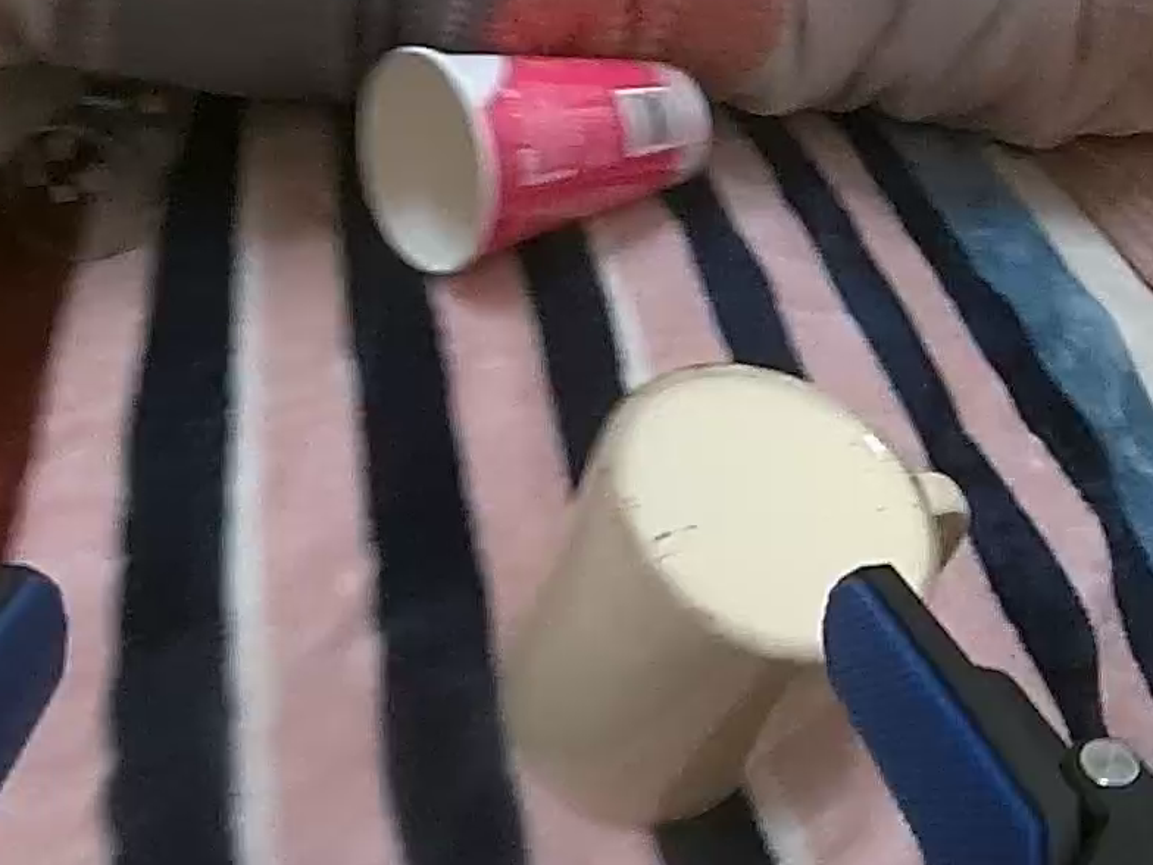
**Question:** If x increases rightward in the image, is the image x of the pink paper cup minus the image x of the mug positive or negative?
A. negative B. positive
**Answer:** A. negative

**Question:** Viewing this photo on a small screen that starts at the top and scrolls down, which of the pink paper cup or the mug comes into view first?
A. the mug B. the pink paper cup
**Answer:** B. the pink paper cup

**Question:** Excluding the object nearer the right edge of the view, which one remains, the pink paper cup or the mug?
A. the mug B. the pink paper cup
**Answer:** B. the pink paper cup

**Question:** If the picture were mirrored top-to-bottom, would the mug then sit nearer the top edge than the pink paper cup?
A. no B. yes
**Answer:** B. yes

**Question:** Starting at the camera, which would the arm touch after the shorter straight move, the pink paper cup or the mug?
A. the pink paper cup B. the mug
**Answer:** B. the mug

